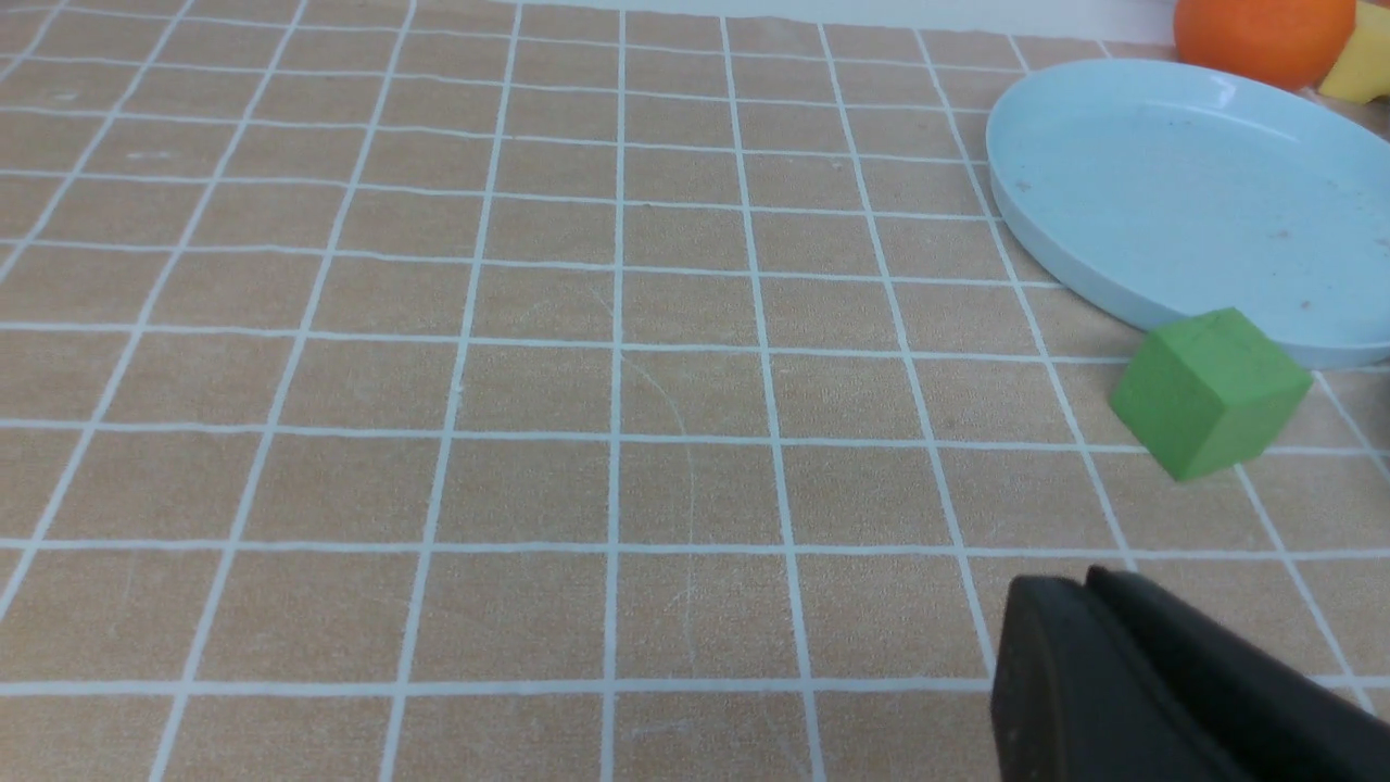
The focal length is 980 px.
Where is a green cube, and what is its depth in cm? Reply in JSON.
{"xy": [1207, 392], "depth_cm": 26.6}
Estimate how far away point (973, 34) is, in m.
0.486
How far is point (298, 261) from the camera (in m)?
0.318
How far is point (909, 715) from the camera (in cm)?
22.3
